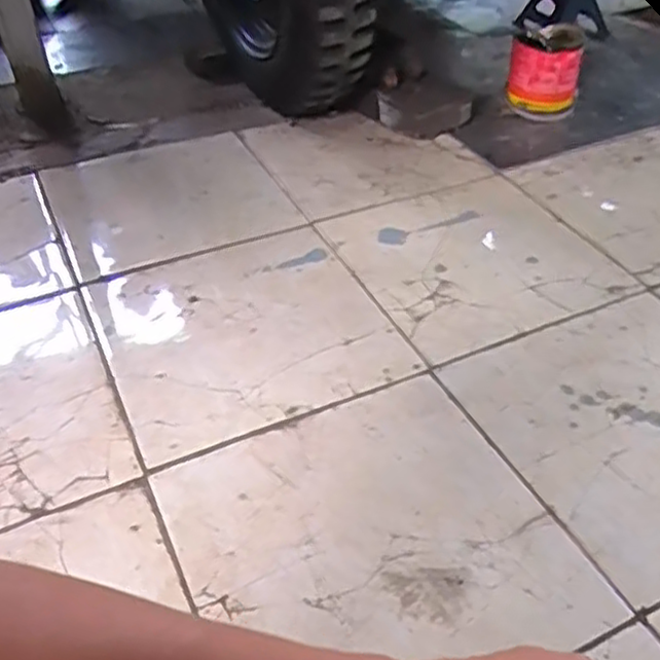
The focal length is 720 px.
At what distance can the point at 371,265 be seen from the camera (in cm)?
117.5

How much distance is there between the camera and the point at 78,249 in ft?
3.963

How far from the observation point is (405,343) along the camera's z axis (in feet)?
3.416

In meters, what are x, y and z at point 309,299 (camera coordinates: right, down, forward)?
(-0.032, -0.048, 1.142)

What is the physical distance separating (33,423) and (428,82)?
1.009m

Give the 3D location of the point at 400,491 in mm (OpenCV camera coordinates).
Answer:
(83, 190, 848)

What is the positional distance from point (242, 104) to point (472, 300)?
83.1cm

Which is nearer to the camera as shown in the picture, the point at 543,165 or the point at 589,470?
the point at 589,470

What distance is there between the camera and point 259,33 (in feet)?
5.166

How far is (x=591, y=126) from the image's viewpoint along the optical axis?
5.054ft

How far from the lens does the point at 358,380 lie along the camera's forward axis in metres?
0.990

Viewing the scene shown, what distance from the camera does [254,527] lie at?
81.7 centimetres

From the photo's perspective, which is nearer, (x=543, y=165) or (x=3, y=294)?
(x=3, y=294)

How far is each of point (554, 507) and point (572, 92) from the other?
102.7 centimetres

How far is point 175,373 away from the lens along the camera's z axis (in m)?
0.993

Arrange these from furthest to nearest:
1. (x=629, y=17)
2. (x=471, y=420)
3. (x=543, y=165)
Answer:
(x=629, y=17), (x=543, y=165), (x=471, y=420)

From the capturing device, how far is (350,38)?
1278mm

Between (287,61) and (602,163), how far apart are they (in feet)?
2.137

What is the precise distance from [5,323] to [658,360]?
96.1 centimetres

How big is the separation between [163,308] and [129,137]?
565 mm

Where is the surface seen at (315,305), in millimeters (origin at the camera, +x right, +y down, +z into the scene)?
(-23, -38, 1131)

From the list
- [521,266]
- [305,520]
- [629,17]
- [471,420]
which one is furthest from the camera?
[629,17]

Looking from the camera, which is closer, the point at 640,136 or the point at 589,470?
the point at 589,470
